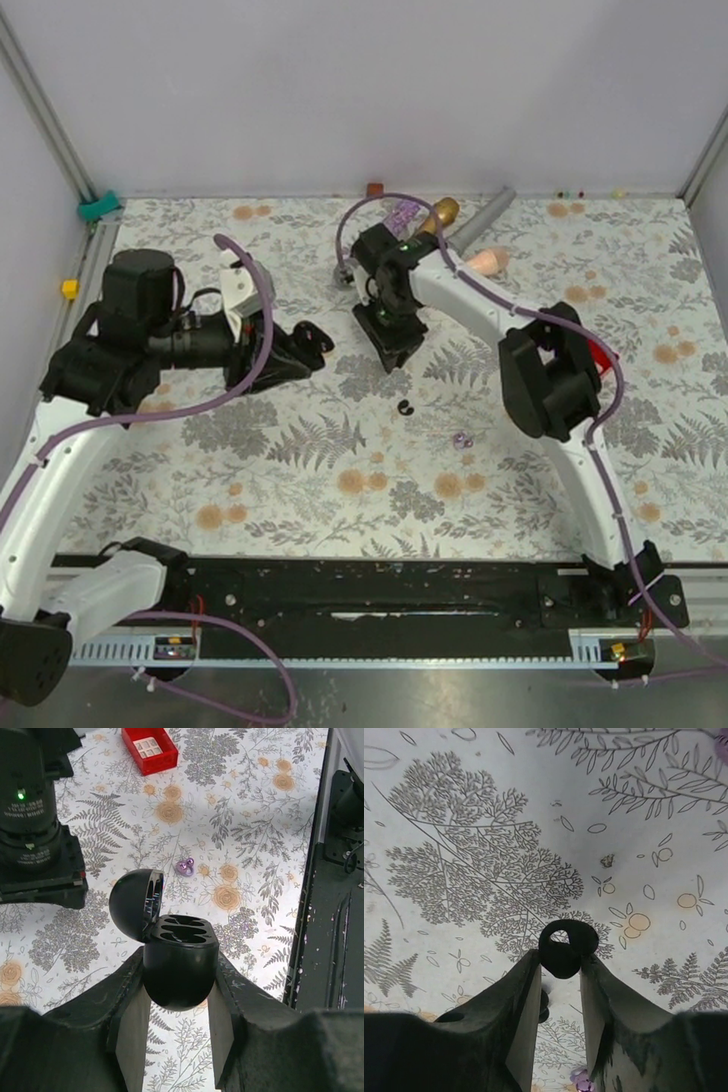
The distance separating the black earbud @ (x=566, y=946) from the fingertips is 0.5 centimeters.
